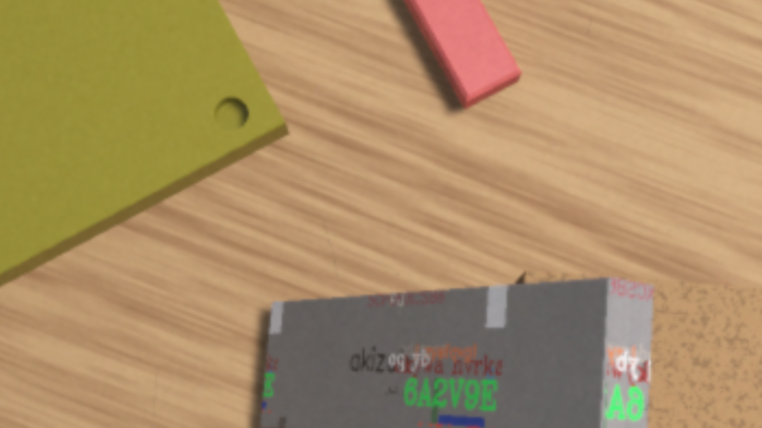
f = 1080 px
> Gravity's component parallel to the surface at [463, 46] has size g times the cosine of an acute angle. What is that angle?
about 90 deg
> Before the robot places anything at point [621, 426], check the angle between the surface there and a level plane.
about 37 deg
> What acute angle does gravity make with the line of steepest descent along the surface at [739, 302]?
about 90 deg
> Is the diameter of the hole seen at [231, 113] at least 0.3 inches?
yes
